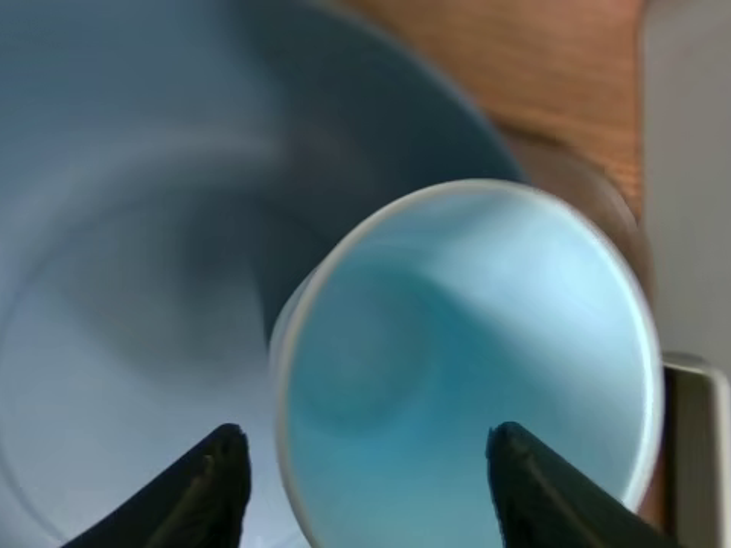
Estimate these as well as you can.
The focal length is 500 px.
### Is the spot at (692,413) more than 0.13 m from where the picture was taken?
Yes

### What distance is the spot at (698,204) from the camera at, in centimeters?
19.7 cm

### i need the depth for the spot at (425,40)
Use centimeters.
19.0 cm

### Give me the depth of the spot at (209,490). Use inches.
2.9 in

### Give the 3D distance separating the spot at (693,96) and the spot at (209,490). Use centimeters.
23.0 cm

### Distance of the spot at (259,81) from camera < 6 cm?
No

